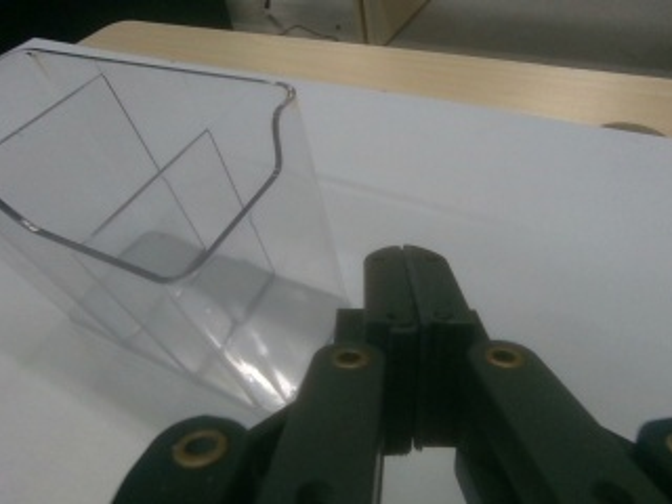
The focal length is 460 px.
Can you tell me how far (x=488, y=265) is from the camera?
0.656 feet

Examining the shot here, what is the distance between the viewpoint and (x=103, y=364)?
20.1 cm

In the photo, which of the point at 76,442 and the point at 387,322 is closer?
the point at 387,322

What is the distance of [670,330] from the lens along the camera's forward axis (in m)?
0.17

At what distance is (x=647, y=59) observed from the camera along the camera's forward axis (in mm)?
1450

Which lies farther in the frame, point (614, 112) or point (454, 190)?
point (614, 112)

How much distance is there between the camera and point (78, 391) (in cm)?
19.4

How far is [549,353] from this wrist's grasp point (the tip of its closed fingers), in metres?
0.09

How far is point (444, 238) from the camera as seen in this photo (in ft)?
0.70

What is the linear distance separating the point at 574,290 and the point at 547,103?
0.566 ft

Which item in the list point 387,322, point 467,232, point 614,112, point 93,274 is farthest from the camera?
point 614,112

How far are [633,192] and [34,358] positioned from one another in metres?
0.29

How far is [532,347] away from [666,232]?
0.291 ft

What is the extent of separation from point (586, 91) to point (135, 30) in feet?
1.51

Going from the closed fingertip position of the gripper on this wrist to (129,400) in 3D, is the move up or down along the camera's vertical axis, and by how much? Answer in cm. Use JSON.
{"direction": "down", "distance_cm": 5.1}

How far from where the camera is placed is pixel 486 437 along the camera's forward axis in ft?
0.20

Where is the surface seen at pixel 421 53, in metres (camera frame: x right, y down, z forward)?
(0.071, -0.165, 0.375)

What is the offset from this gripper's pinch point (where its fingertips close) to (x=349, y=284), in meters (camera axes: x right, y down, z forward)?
(-0.008, 0.006, 0.094)

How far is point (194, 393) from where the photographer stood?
0.604 feet

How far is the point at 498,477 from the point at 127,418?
0.17 metres

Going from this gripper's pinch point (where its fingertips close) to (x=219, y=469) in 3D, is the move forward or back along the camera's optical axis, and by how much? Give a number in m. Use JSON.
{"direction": "back", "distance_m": 0.061}

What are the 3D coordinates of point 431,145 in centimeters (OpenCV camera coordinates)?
(5.6, -6.1, 26.1)

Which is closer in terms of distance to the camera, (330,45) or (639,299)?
(639,299)

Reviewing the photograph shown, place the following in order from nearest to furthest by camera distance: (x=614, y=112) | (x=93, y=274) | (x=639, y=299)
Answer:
1. (x=93, y=274)
2. (x=639, y=299)
3. (x=614, y=112)

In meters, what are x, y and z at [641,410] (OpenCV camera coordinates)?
(0.105, 0.055, 0.150)

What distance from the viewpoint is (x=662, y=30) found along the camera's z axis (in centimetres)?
154.8

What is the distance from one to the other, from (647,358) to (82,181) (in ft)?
0.76
